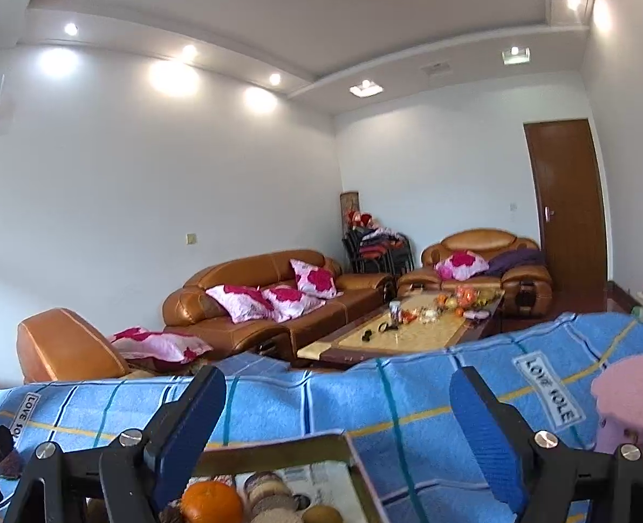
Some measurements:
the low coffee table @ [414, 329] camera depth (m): 1.559
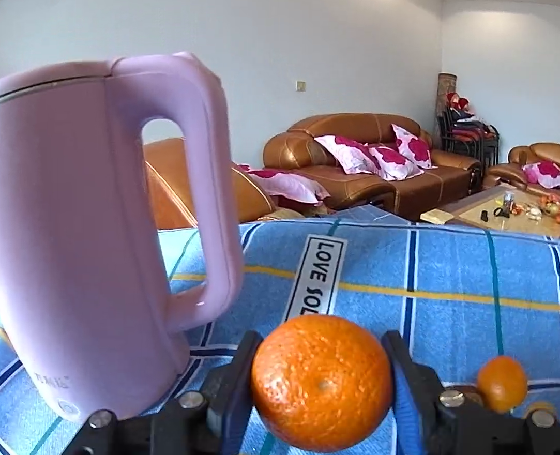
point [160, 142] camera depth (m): 1.109
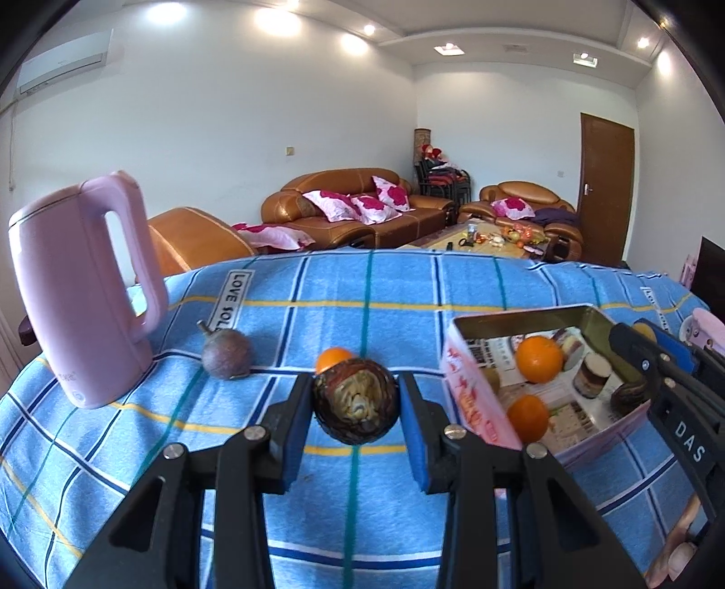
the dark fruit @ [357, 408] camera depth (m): 0.101
